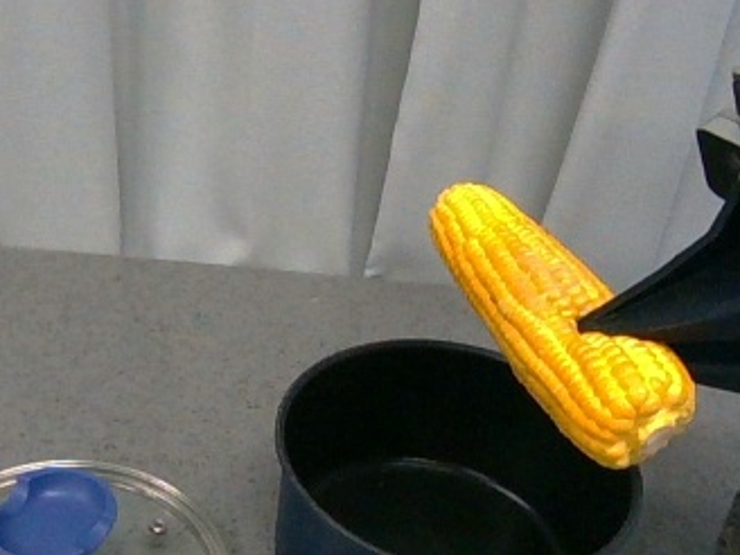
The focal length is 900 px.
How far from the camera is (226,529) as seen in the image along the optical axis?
47.0 centimetres

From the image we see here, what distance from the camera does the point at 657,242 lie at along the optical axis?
72.4 centimetres

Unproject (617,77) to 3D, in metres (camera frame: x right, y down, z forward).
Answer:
(0.165, -0.134, 0.646)

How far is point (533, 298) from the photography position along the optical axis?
36.0 centimetres

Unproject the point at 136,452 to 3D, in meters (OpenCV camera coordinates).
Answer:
(-0.137, 0.103, 0.513)

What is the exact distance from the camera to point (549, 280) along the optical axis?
1.192 feet

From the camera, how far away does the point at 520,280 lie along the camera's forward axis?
0.367 m

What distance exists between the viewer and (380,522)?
48.5cm

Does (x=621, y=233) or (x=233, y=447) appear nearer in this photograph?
(x=233, y=447)

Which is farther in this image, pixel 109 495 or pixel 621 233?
pixel 621 233

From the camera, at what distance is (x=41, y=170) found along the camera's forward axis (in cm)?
67.6

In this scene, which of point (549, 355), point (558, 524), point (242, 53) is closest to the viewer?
point (549, 355)

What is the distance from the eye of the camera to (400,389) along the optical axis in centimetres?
50.2

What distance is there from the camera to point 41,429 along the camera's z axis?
520 mm

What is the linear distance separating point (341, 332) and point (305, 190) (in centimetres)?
11.5

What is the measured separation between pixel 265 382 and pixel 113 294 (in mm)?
154

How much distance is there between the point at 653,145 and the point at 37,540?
0.501 meters

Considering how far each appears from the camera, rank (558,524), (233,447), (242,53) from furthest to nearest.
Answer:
(242,53) > (233,447) > (558,524)

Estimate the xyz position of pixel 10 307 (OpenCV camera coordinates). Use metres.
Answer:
(-0.262, 0.021, 0.631)

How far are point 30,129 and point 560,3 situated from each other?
1.274 feet

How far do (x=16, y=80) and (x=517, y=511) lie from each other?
1.493 ft

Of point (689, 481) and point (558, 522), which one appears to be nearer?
point (558, 522)

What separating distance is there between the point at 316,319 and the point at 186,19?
0.232 meters
